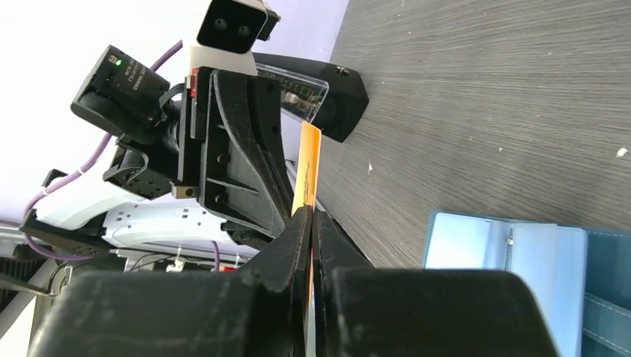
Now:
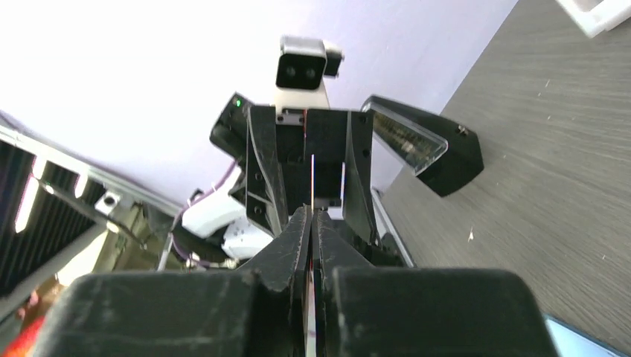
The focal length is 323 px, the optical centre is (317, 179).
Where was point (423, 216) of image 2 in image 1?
[330, 166]
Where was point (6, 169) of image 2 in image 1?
out of view
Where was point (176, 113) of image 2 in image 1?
[38, 129]
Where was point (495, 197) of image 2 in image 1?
[382, 123]
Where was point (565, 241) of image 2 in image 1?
[440, 137]
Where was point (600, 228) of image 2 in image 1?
[463, 113]
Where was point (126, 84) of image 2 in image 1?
out of view
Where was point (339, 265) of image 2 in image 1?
on the gripper
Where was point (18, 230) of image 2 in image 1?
out of view
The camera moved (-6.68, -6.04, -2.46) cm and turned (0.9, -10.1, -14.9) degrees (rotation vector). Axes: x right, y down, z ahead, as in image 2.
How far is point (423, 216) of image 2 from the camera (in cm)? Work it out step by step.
In image 1: (330, 166)
Lens distortion: small
Corrected for the turn = (330, 166) rotated by (-0.9, 10.1, 14.9) degrees = (390, 182)
Parallax in y = 182 - 216 = -34 px
Pixels from centre = 182 - 179 = 3 px
Depth = (focal length × move down - pixels from centre × move ahead) / parallax = (323 × (-6.04) - 3 × (-2.46)) / (-34) = (-1950.92 - (-7.38)) / (-34) = -1943.54 / (-34) = 57.2 cm
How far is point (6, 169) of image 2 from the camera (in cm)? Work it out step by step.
In image 1: out of view, so can't triangulate
Depth by eye ≈ 273.8 cm
